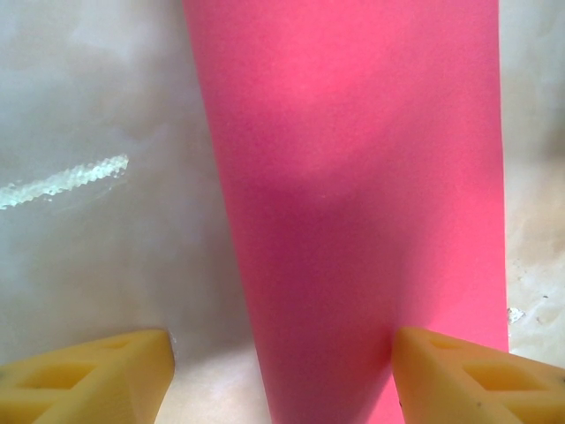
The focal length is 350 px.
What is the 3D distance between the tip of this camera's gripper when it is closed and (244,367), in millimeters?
15

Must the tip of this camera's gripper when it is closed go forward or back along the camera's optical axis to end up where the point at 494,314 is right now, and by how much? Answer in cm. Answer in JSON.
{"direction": "forward", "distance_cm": 2.2}

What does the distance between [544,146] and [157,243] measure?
4.65 inches

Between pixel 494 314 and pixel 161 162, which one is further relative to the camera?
pixel 494 314

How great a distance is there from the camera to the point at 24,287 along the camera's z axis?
7.9 cm

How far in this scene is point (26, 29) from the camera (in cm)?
6.7

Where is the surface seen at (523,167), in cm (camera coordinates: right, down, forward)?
(7.7, -1.5, 10.7)

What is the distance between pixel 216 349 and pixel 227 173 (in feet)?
0.161

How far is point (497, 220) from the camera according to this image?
10.7 centimetres

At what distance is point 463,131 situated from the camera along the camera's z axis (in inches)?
3.66

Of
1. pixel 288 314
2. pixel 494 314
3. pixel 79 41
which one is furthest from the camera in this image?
pixel 494 314

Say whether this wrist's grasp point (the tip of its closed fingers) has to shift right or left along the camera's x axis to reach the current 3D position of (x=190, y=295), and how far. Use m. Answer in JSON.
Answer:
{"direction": "left", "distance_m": 0.023}

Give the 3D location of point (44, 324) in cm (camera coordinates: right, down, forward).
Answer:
(-5.5, 2.6, 8.2)

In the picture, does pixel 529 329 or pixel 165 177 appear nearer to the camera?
pixel 165 177

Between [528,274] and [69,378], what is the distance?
139 mm

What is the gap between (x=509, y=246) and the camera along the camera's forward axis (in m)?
0.114

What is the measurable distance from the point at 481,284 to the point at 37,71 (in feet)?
0.429

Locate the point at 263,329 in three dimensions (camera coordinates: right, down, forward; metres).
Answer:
(-0.004, 0.031, 0.093)

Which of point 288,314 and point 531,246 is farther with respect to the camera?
point 531,246

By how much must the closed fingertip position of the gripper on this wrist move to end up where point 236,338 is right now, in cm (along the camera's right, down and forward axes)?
(-1.2, 0.0, 0.2)

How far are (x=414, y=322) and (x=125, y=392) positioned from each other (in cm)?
7.8

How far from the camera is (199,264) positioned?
0.088 meters

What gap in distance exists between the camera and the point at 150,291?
87 millimetres

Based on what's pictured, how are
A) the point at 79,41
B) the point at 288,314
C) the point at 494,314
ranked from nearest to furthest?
the point at 79,41 → the point at 288,314 → the point at 494,314

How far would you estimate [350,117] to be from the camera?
8.2 centimetres

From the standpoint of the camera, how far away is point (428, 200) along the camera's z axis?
0.308 ft
